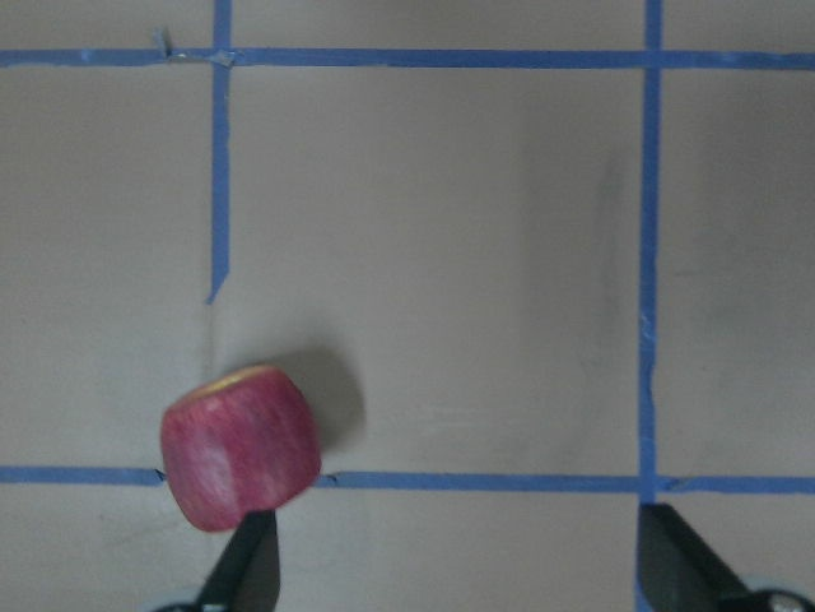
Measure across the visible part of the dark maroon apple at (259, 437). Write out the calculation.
Physical span ~ 7.2 cm
Edges: (169, 479), (310, 414)
Apparent span = sqrt((310 - 169)**2 + (479 - 414)**2) = 155 px
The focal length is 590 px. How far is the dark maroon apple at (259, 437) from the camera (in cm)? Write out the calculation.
Depth = focal length * physical span / apparent span = 590 * 7.2 / 155 = 27.4 cm
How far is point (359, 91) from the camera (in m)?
0.329
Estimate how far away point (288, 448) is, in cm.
28.7
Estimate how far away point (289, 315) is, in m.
0.335
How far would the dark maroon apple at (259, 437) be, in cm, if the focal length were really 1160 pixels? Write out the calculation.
Depth = focal length * physical span / apparent span = 1160 * 7.2 / 155 = 53.9 cm
